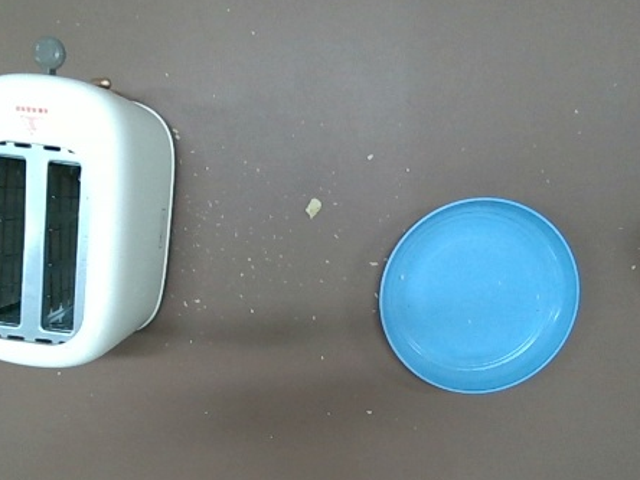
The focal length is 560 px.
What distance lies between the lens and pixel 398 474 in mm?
598

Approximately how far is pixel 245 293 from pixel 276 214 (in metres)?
0.088

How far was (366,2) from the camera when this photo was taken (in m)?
0.556

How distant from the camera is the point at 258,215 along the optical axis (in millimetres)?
570

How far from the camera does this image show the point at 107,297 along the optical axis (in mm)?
412

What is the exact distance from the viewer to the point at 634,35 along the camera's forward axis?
1.857ft

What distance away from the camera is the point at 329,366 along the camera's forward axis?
0.586 metres

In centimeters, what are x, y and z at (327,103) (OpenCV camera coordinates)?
(0.7, -13.4, 56.3)

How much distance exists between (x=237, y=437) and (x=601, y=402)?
1.287 ft

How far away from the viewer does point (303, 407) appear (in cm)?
58.9

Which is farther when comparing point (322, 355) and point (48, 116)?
point (322, 355)

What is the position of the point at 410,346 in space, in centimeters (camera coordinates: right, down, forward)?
(9.3, 11.1, 57.6)

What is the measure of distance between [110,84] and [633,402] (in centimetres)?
63.4

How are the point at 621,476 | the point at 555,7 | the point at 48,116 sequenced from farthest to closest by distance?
1. the point at 621,476
2. the point at 555,7
3. the point at 48,116

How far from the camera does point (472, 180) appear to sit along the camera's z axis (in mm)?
574

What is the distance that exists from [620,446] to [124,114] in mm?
597

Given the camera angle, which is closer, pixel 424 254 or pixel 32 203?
pixel 32 203

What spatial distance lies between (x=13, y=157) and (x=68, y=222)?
6.5 centimetres

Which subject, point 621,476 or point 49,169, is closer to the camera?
point 49,169

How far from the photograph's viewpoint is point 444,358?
58.2 centimetres

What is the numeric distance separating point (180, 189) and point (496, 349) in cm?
36.4

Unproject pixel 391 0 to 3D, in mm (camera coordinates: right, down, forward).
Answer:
(67, -227, 557)

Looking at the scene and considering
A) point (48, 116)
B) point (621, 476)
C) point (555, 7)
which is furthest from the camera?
point (621, 476)
